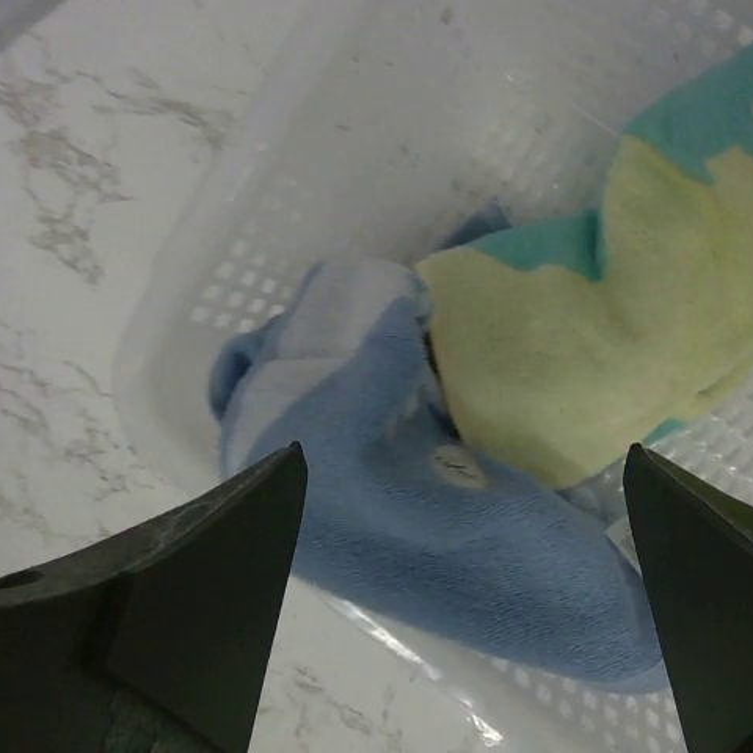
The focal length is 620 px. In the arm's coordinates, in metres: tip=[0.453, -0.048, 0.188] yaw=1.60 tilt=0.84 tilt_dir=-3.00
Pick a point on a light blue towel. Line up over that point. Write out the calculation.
Light blue towel: at (435, 537)
Where the gripper would land: (493, 423)
Error right in the image ≈ -0.018 m
Error up in the image ≈ -0.037 m
Image right, in the arm's axes = (cos(yaw), sin(yaw)) = (cos(1.60), sin(1.60)) = (-0.029, 1.000)
Image up, in the arm's axes = (-sin(yaw), cos(yaw)) = (-1.000, -0.029)
Move = error right × image right + error up × image up = -0.018 × (-0.029, 1.000) + (-0.037) × (-1.000, -0.029) = (0.038, -0.017) m
New position = tip + move = (0.453, -0.048) + (0.038, -0.017) = (0.491, -0.065) m
Length of the move = √(0.038² + (-0.017)²) = 0.042 m
Lined up before moving (within 0.02 m)? 0.042 ≥ 0.02, so no
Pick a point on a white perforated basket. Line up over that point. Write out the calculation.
White perforated basket: at (400, 113)
Where the gripper would land: (493, 423)
Error right in the image ≈ -0.052 m
Error up in the image ≈ 0.152 m
Image right, in the arm's axes = (cos(yaw), sin(yaw)) = (cos(1.60), sin(1.60)) = (-0.029, 1.000)
Image up, in the arm's axes = (-sin(yaw), cos(yaw)) = (-1.000, -0.029)
Move = error right × image right + error up × image up = -0.052 × (-0.029, 1.000) + 0.152 × (-1.000, -0.029) = (-0.150, -0.056) m
New position = tip + move = (0.453, -0.048) + (-0.150, -0.056) = (0.303, -0.104) m
Length of the move = √((-0.150)² + (-0.056)²) = 0.160 m
Lined up before moving (within 0.02 m)? 0.160 ≥ 0.02, so no
